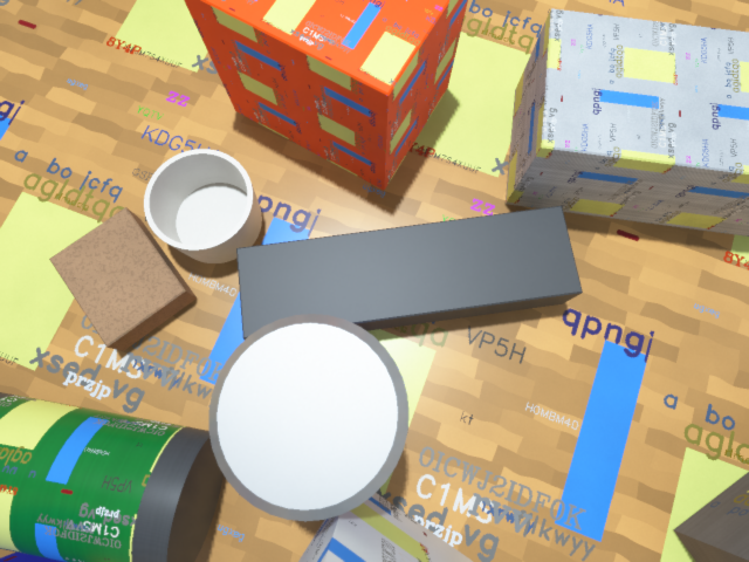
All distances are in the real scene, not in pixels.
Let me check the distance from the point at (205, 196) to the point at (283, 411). about 190 mm
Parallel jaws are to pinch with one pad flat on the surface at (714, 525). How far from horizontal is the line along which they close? about 0 degrees
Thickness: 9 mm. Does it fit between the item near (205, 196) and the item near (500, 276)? no
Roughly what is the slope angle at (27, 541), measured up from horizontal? about 42 degrees
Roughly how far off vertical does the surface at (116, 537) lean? about 68 degrees
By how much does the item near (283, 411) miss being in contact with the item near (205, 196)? about 71 mm
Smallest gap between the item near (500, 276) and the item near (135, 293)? about 32 mm
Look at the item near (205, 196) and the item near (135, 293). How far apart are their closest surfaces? about 8 mm
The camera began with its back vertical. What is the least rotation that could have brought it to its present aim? about 76 degrees
